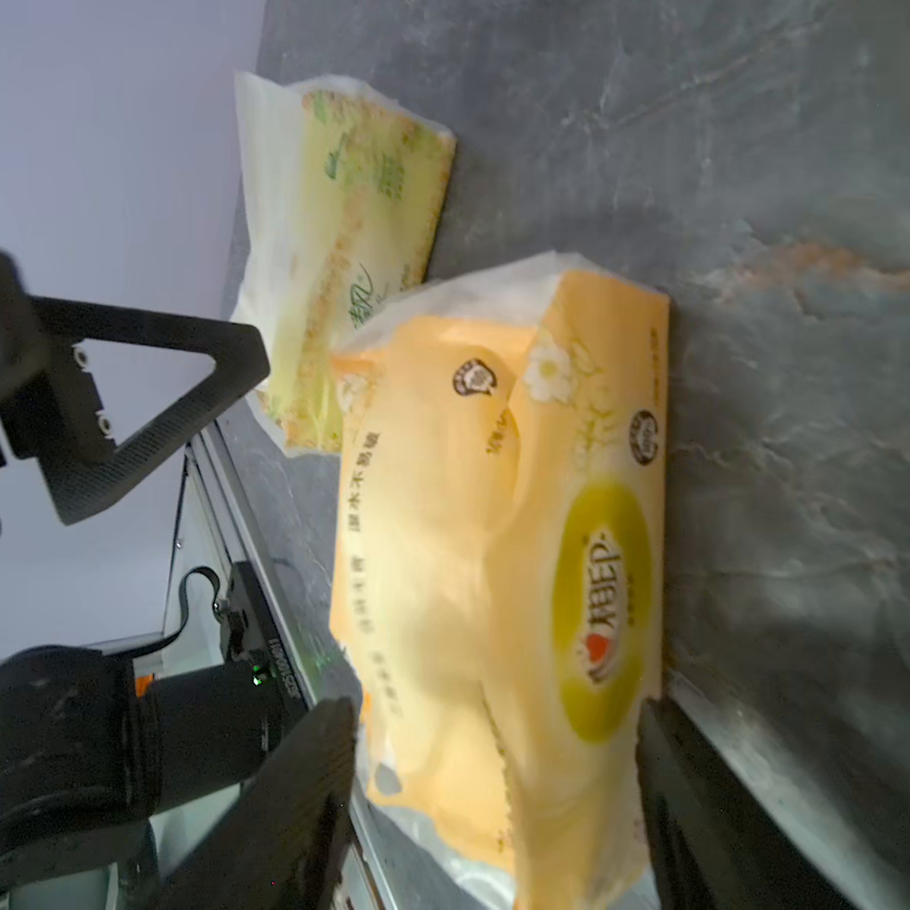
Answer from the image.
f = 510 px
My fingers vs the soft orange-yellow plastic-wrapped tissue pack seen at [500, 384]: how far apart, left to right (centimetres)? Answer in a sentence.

To line the gripper up with the soft orange-yellow plastic-wrapped tissue pack seen at [500, 384], it needs to move 0.1 centimeters right.

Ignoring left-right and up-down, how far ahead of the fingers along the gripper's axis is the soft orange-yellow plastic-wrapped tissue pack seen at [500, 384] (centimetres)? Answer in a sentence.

Looking down the gripper's axis, the fingertips are behind the soft orange-yellow plastic-wrapped tissue pack seen at [500, 384] by 2.1 centimeters.

